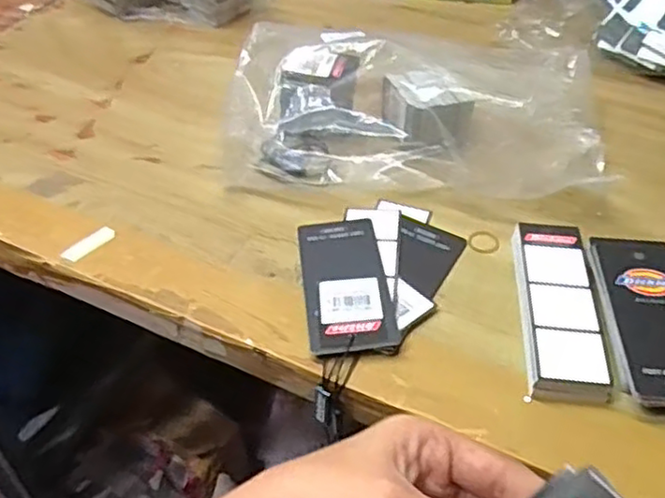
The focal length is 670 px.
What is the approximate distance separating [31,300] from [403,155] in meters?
0.57

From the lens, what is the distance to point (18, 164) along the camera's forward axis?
0.48 m

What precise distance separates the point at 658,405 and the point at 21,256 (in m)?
0.38

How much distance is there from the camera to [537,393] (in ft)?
1.12

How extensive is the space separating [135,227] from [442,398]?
0.23 m

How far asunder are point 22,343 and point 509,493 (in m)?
0.76

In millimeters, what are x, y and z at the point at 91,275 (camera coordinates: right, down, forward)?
(-148, 16, 408)

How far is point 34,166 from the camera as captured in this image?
47.8cm

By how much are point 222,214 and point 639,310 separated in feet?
0.85

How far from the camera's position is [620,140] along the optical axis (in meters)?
0.51

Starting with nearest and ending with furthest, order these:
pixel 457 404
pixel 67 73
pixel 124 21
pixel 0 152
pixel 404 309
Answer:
pixel 457 404, pixel 404 309, pixel 0 152, pixel 67 73, pixel 124 21

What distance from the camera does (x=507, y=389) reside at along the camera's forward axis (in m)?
0.35

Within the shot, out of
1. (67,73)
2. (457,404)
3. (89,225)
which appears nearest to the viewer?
(457,404)

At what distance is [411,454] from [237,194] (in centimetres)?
26.7

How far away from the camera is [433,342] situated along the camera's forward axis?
1.225ft

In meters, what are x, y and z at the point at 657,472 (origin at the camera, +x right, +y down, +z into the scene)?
(0.155, 0.107, 0.319)

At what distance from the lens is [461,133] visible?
49.2cm

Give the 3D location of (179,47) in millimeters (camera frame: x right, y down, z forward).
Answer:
(-140, -185, 611)

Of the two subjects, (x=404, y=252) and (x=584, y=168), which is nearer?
(x=404, y=252)

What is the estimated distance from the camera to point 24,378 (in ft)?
2.85

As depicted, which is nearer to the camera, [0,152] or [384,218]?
[384,218]

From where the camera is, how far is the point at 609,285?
1.251 feet

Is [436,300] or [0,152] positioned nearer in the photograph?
[436,300]
